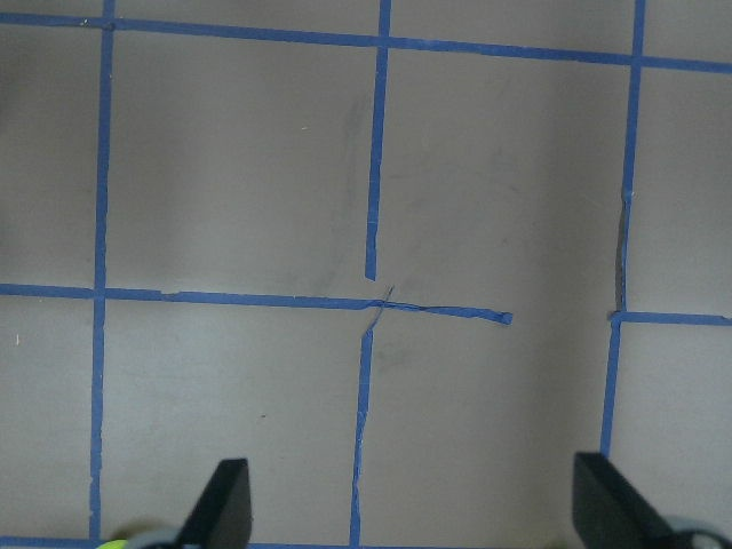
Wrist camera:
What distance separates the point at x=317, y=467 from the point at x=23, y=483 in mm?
268 millimetres.

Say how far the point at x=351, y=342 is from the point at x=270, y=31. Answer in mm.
288 millimetres.

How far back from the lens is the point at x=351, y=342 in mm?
490 millimetres.

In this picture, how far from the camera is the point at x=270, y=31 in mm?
470 millimetres.

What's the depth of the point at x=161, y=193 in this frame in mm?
474 millimetres.

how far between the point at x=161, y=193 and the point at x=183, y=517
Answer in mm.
298 millimetres.

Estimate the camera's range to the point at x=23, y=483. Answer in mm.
481 millimetres.

